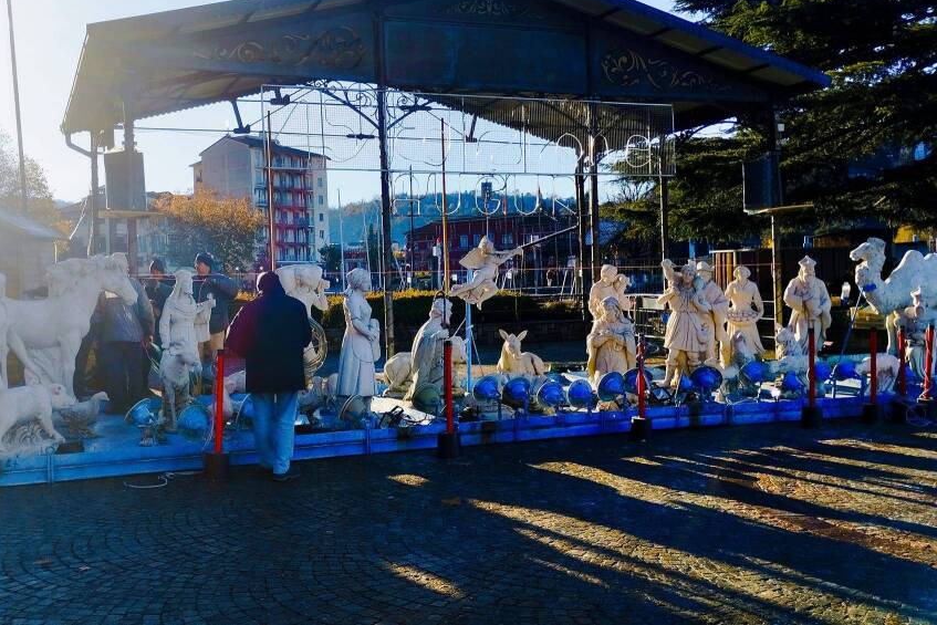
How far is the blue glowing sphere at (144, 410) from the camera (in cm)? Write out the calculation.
Opposite edges: (126, 415), (161, 415)
True size ≈ 34.9 cm
Apparent size = 161 - 126 = 35 px
Focal length ≈ 890 px
Distance = focal length × true size / apparent size = 890 × 34.9 / 35 = 887.5 cm
